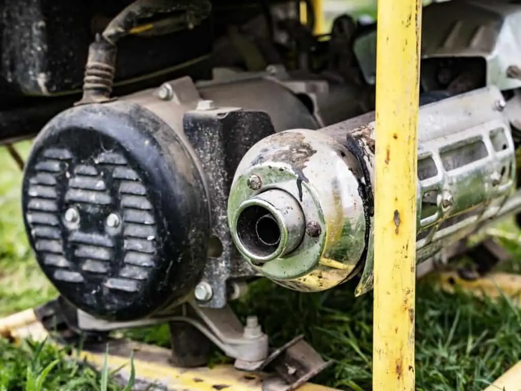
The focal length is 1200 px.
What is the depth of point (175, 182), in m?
1.10
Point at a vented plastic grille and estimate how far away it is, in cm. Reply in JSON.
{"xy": [90, 225], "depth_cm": 115.6}
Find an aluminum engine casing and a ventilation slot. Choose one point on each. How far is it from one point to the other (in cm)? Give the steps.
Aluminum engine casing: pixel (150, 192), depth ≈ 110.6 cm
Ventilation slot: pixel (463, 155), depth ≈ 112.0 cm
Offset across the image ≈ 29.2 cm
Depth offset = 112.0 − 110.6 = 1.4 cm
Total distance = √(offset across the image² + depth offset²) = √(29.2² + 1.4²) = 29.2 cm
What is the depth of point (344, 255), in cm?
102.6
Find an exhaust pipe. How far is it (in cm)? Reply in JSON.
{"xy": [268, 226], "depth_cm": 104.4}
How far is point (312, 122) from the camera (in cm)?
125.8
